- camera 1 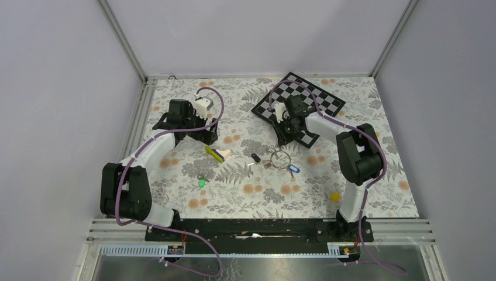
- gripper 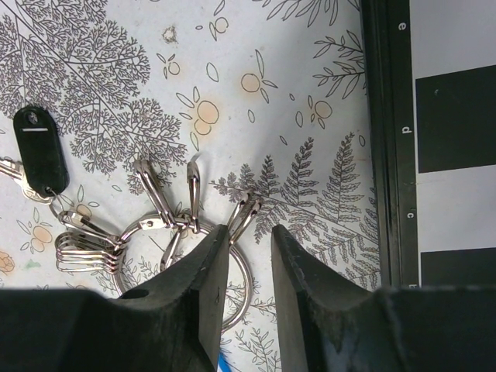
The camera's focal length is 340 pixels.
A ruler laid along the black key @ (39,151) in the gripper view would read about 5 cm.
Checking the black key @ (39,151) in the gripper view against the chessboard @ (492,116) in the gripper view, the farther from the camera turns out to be the black key.
